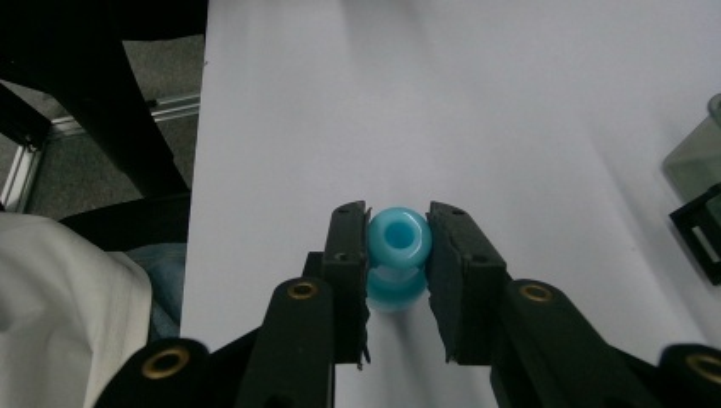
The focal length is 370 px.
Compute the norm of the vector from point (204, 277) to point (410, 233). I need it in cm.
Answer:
10.1 centimeters
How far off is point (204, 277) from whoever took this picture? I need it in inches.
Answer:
5.8 inches
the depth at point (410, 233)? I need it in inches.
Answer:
3.3 inches
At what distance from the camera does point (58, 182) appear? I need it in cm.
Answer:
90.4 centimeters
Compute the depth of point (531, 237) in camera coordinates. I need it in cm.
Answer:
14.1 centimeters
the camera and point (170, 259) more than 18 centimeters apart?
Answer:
yep
